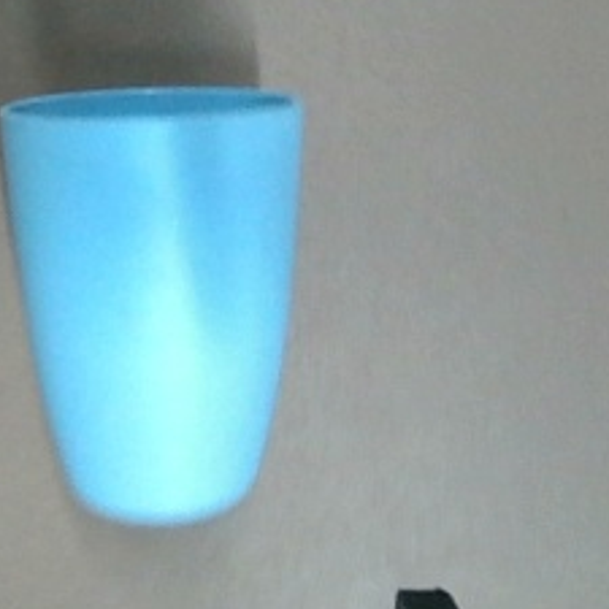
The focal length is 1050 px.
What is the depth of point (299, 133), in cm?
27.1
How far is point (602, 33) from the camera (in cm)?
29.6
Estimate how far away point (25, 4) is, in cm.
29.4
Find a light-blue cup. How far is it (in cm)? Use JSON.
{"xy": [147, 196], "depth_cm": 23.1}
